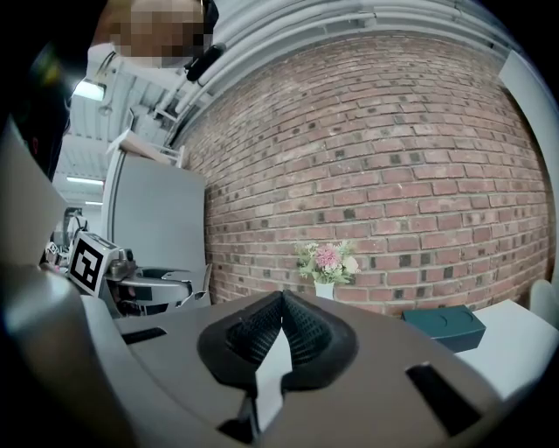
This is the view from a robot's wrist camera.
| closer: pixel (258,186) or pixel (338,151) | Pixel (338,151). |
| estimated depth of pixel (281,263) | 576 millimetres. |
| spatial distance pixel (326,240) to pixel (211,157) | 1027 millimetres. |
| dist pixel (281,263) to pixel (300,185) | 351 millimetres. |
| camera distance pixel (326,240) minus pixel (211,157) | -420 millimetres. |
